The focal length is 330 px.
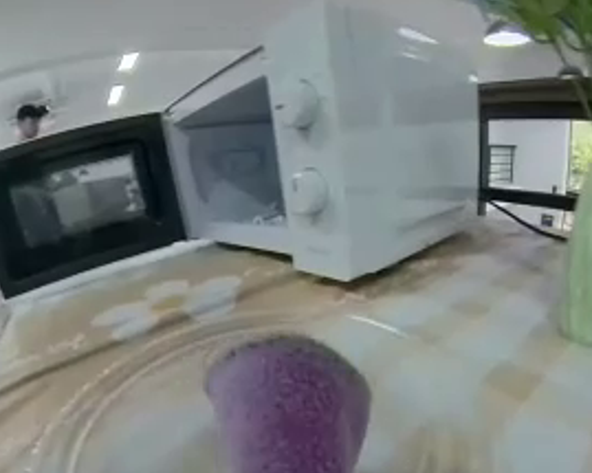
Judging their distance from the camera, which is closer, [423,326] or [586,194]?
[586,194]

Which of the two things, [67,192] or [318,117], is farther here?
[67,192]

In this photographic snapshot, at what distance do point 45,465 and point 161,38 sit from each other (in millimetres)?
3870

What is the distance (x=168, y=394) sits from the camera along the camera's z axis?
18.0cm

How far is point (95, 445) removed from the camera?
13.8 cm

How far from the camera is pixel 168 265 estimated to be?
1.687 feet

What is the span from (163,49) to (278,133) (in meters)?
3.64

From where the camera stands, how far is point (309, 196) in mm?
287

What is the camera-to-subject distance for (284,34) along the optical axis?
0.28 meters

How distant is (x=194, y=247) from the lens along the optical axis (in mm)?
615

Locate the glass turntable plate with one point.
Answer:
(80,416)

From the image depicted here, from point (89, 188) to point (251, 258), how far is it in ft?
1.05

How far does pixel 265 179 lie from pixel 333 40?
47.0cm

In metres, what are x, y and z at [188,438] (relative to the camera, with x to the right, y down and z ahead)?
(-0.056, 0.101, 0.141)

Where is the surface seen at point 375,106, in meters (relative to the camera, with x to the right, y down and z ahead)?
(0.067, -0.114, 0.287)

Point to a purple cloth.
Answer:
(291, 416)

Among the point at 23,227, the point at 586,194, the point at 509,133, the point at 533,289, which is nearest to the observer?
the point at 586,194

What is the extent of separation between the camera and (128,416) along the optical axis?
0.16 metres

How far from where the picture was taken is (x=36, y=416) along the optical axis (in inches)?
6.47
